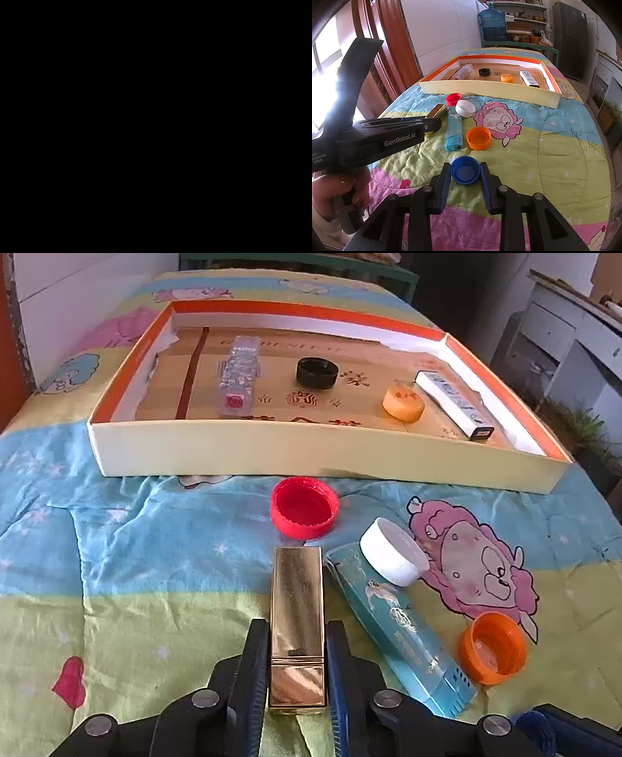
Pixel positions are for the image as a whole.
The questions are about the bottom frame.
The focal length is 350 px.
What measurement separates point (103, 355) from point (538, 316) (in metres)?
1.648

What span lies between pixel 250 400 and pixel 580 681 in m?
0.245

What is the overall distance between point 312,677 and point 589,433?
1521mm

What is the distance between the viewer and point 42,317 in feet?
0.718

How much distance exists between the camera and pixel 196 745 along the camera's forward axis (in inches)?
2.32

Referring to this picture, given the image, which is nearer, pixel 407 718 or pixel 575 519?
pixel 407 718

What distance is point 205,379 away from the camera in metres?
0.234

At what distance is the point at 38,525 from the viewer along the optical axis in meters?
0.135

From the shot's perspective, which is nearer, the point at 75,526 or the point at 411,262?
the point at 75,526

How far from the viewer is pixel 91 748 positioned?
5.1 cm

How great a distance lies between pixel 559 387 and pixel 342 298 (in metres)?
1.194

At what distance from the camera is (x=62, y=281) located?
0.236m

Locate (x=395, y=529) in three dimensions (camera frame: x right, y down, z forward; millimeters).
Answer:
(37, 10, 153)

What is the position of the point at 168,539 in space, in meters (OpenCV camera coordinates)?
(-0.061, 0.014, 0.143)

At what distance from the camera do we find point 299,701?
0.325 ft

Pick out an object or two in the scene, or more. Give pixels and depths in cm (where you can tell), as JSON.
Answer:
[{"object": "teal box", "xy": [396, 628], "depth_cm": 12.4}, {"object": "clear patterned box", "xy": [239, 375]}, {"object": "black cap", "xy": [316, 373], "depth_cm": 25.8}, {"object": "shiny gold box", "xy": [299, 622], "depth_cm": 11.4}, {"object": "red cap", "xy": [305, 507], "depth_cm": 16.7}, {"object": "white box", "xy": [453, 404], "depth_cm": 25.7}]

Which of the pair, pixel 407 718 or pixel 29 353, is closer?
pixel 407 718

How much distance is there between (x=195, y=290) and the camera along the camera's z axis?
456 millimetres
